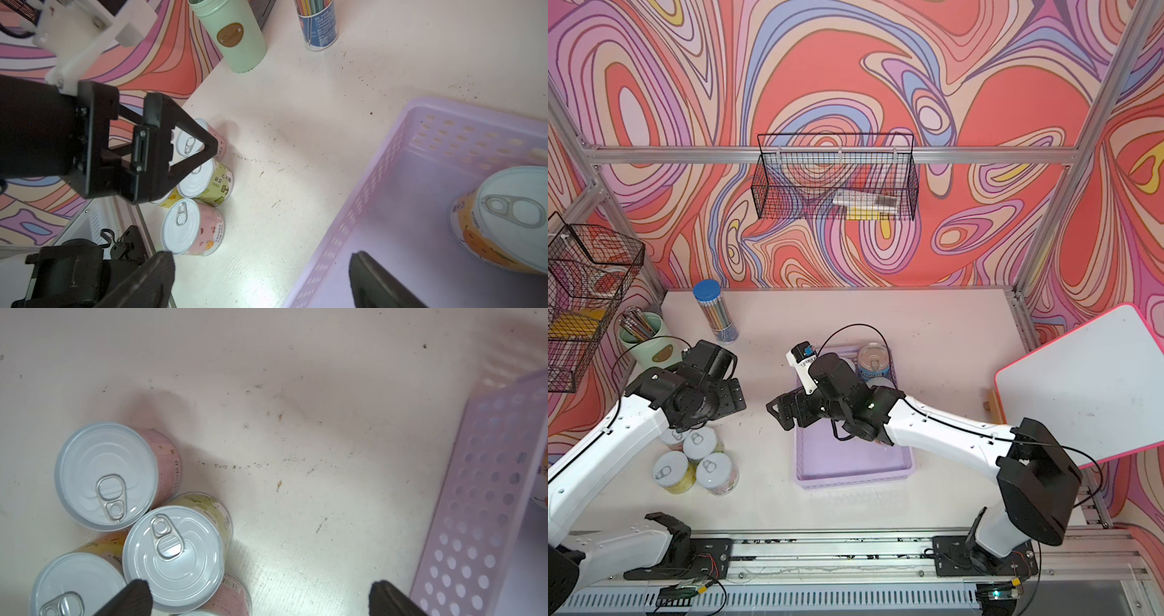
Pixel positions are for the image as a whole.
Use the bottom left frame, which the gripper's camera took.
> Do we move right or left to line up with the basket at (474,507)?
right
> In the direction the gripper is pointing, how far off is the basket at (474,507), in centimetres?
9.6 centimetres
